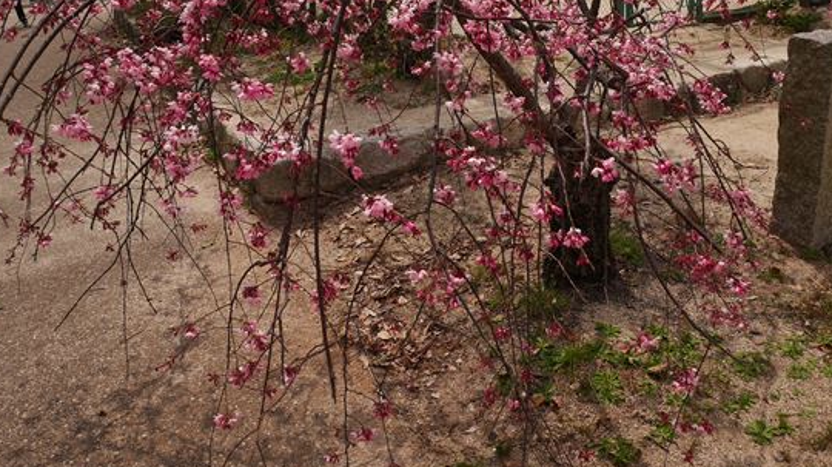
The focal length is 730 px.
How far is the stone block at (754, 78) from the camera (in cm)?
580.5
